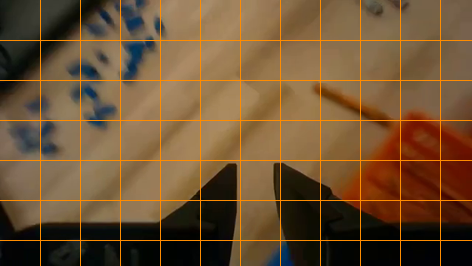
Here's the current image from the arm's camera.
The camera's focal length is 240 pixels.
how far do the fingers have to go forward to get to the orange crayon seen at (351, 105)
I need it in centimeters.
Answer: 14.2 centimetres
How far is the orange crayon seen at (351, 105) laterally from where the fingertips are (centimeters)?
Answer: right: 10.5 centimetres
